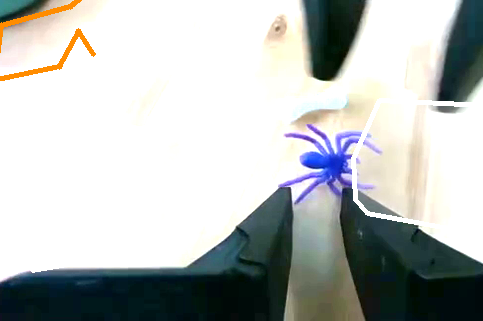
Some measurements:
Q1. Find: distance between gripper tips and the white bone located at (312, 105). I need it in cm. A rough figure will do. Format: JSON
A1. {"value_cm": 4}

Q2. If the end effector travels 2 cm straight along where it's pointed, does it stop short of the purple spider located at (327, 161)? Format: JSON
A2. {"value": false}

